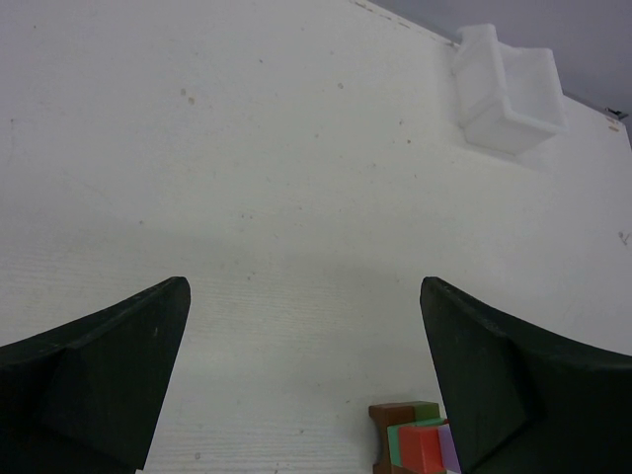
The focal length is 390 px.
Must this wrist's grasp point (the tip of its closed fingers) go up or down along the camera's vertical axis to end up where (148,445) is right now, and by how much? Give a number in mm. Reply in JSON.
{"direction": "down", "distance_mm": 40}

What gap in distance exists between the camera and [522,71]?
1.843ft

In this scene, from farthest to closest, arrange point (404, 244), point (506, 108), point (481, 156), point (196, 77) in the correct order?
point (481, 156), point (506, 108), point (404, 244), point (196, 77)

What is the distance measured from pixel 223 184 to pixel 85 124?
0.405ft

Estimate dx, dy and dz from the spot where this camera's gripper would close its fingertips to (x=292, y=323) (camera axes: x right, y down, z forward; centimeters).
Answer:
(-1.9, 5.1, 20.2)

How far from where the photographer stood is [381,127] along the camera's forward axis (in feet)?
1.539

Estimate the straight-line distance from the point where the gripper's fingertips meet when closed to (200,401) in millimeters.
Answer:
202

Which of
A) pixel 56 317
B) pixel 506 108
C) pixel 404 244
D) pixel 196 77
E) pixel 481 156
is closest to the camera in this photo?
pixel 56 317

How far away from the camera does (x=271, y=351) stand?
335 mm

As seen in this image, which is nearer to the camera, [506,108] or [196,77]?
[196,77]

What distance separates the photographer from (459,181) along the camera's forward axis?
1.642 feet

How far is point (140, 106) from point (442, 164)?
355mm

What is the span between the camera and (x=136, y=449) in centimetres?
11.2

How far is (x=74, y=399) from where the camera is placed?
87 millimetres

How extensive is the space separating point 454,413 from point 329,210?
0.304 m

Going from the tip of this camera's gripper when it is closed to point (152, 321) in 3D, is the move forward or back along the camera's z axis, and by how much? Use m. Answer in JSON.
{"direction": "back", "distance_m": 0.022}

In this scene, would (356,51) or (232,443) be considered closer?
(232,443)

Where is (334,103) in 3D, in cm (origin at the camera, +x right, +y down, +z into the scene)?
(1.4, -15.9, 44.8)

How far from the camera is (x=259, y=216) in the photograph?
1.205 ft

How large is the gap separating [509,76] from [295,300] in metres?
0.486

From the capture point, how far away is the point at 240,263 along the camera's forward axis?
0.346m

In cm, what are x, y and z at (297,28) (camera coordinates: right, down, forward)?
(-2.9, -25.3, 45.7)

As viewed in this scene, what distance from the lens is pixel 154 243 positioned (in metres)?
0.319

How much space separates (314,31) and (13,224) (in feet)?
1.236

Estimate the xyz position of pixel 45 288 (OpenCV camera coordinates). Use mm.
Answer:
(-201, 36, 278)

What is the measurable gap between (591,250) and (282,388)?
20.53 inches

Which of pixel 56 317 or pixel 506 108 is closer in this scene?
pixel 56 317
